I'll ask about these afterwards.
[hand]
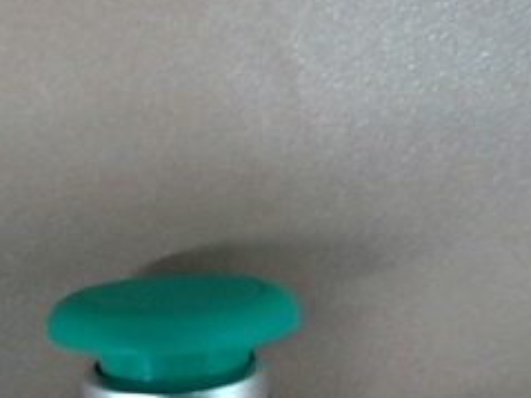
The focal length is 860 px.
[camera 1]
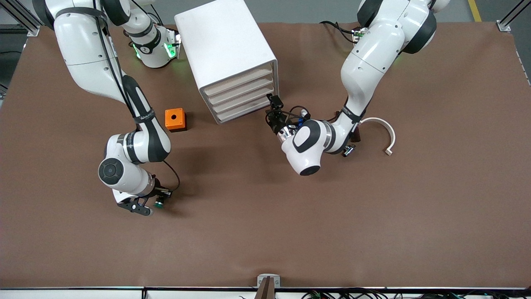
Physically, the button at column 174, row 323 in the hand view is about 0.036 metres in length.
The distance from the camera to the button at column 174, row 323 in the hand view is 0.125 metres.
